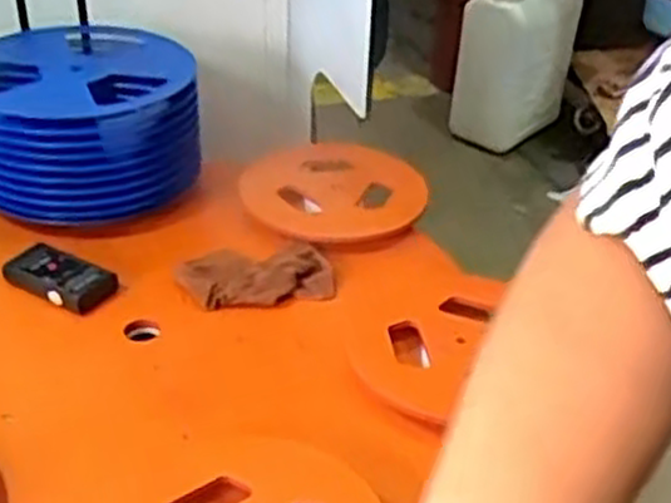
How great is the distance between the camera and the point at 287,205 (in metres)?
1.370

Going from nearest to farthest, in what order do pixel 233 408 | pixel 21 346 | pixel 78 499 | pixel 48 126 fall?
pixel 78 499, pixel 233 408, pixel 21 346, pixel 48 126

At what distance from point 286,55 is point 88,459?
3.318 ft

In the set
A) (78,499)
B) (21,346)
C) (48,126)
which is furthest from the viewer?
(48,126)

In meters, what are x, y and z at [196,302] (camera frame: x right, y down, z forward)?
(-0.176, 0.066, 1.216)

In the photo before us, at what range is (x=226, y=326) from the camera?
1196 mm

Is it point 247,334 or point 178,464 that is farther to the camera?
point 247,334

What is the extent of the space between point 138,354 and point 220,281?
5.74 inches

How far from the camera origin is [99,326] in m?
1.193

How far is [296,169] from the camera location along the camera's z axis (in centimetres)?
141.5

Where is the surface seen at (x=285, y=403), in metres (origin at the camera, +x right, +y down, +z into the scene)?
(-0.055, 0.167, 1.045)

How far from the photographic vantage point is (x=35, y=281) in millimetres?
1229

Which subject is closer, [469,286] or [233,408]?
[233,408]

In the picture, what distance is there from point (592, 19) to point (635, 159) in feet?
8.294

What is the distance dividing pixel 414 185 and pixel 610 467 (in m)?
1.121

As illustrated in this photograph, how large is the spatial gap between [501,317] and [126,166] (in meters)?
1.052

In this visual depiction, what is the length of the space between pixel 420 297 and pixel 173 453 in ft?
1.242

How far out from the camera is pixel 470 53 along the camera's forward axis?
2.423 metres

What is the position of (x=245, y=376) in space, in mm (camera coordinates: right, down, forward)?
(-103, 144, 1096)

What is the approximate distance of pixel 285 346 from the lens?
45.16 inches

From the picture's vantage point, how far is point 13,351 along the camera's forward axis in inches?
44.68

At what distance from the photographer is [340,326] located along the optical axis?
1.181 metres

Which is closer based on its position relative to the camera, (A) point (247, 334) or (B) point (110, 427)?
(B) point (110, 427)
